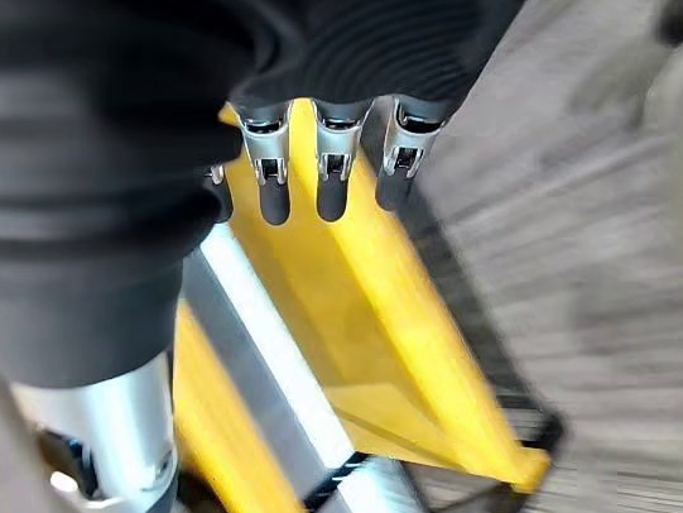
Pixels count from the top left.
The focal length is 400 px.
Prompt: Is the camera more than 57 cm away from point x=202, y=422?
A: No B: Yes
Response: A

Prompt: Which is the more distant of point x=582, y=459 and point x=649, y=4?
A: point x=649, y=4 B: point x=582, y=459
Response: B

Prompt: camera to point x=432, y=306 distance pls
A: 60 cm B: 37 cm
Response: A

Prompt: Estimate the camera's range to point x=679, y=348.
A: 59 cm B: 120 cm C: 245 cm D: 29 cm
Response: A

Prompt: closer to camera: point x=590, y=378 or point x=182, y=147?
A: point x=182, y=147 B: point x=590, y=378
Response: A

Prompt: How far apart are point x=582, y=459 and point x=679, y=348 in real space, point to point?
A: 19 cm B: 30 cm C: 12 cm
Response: B

